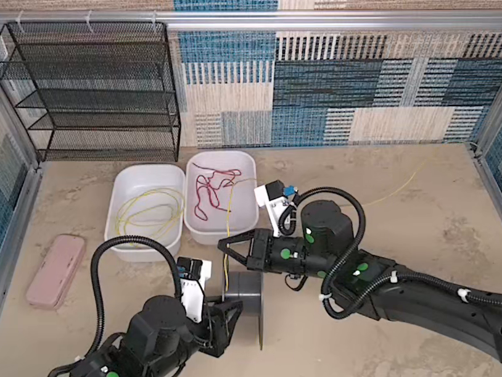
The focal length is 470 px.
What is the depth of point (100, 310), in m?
0.650
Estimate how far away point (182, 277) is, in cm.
67.7
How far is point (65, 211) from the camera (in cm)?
111.9
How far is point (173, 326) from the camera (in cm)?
58.0
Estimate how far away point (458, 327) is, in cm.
53.3
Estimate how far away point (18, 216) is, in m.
1.167
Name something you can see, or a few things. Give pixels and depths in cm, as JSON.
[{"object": "pink eraser block", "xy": [50, 286], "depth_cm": 95.4}]
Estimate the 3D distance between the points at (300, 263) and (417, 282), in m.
0.182
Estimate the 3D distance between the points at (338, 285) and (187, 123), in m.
0.695
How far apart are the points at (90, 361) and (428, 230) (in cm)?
78.2
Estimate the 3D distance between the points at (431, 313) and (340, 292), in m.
0.125
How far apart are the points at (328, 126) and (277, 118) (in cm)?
14.1
